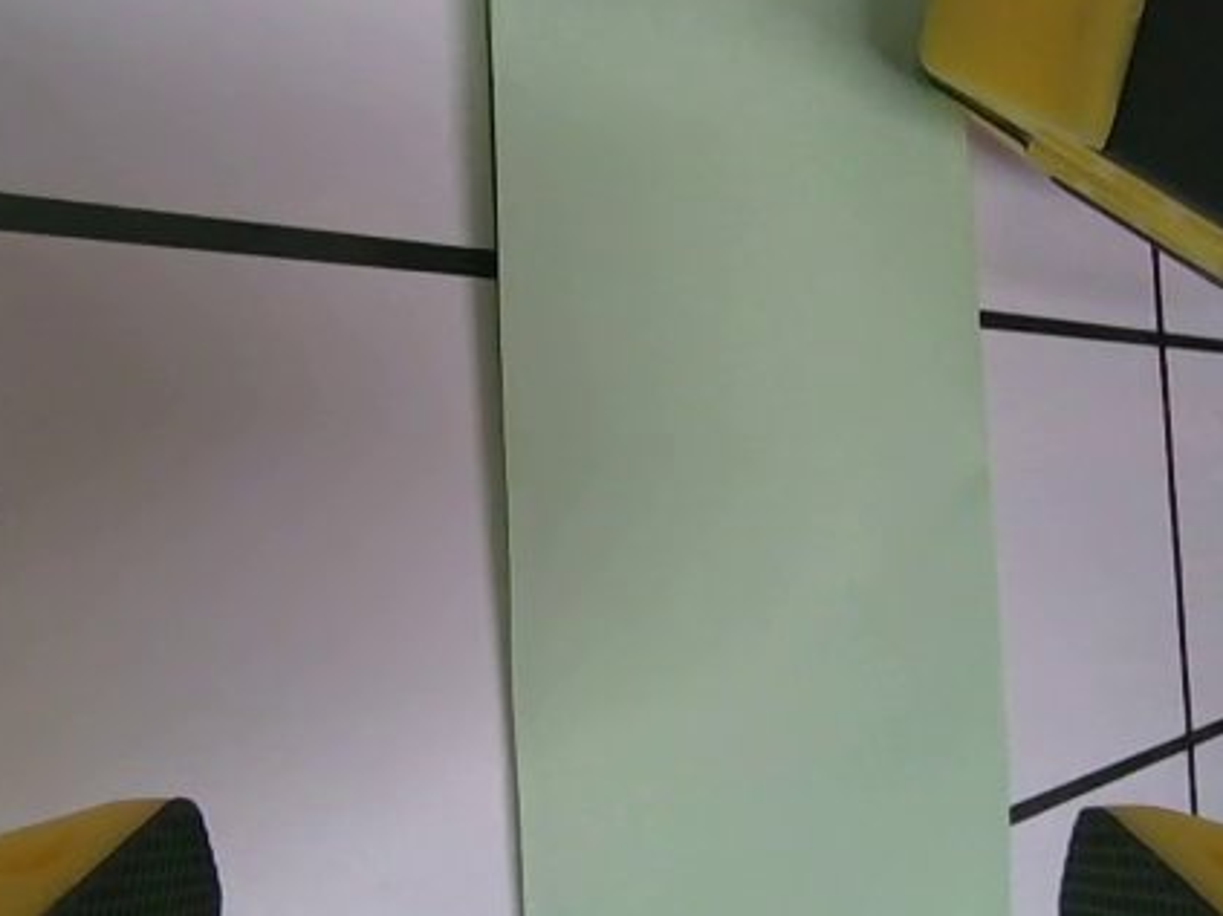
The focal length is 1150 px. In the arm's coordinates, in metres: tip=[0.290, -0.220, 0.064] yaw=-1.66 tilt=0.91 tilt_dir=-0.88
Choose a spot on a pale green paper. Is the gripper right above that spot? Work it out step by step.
Pale green paper: pixel (758, 622)
Spot straight below the gripper: (322, 774)
Error right in the image ≈ 0.074 m
Error up in the image ≈ 0.017 m
Image right, in the arm's axes = (cos(yaw), sin(yaw)) = (cos(-1.66), sin(-1.66)) = (-0.089, -0.996)
Image up, in the arm's axes = (-sin(yaw), cos(yaw)) = (0.996, -0.089)
Move = error right · image right + error up · image up = 0.074 · (-0.089, -0.996) + 0.017 · (0.996, -0.089) = (0.010, -0.075) m
New position = tip + move = (0.290, -0.220) + (0.010, -0.075) = (0.300, -0.295) m
Length of the move = √(0.010² + (-0.075)²) = 0.076 m
Lined up (within 0.02 m)? 0.076 ≥ 0.02, so no
